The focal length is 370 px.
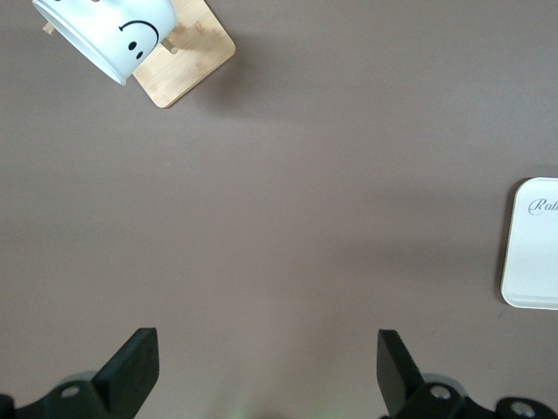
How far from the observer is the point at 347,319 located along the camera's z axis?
0.656 meters

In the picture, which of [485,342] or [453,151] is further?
[485,342]

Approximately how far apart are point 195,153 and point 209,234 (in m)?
0.140

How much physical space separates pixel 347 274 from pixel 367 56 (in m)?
0.359

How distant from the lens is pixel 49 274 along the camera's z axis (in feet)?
2.278

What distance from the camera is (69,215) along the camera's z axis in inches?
26.39

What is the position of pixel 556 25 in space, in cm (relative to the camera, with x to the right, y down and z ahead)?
(41.8, -27.7, 54.2)

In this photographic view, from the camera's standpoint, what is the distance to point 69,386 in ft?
0.355

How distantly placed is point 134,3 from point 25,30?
0.429 meters

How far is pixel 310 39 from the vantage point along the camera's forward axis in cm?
58.0

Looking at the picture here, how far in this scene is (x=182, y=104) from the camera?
0.617 meters

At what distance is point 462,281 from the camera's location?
0.625m

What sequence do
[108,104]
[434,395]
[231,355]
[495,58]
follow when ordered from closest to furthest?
[434,395] → [495,58] → [108,104] → [231,355]

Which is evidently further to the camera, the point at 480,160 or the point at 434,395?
the point at 480,160

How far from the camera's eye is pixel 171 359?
2.305 feet

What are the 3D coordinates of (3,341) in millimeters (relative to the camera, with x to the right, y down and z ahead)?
(-527, 252, 728)

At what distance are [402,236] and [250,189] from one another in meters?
0.268

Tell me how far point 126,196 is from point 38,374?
404 mm

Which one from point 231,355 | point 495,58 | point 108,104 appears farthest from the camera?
point 231,355

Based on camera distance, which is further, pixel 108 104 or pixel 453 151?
pixel 108 104

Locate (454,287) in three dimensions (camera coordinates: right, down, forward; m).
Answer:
(0.302, 0.134, 0.628)

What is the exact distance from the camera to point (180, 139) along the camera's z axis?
627 mm

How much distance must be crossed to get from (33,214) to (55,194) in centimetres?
5.9
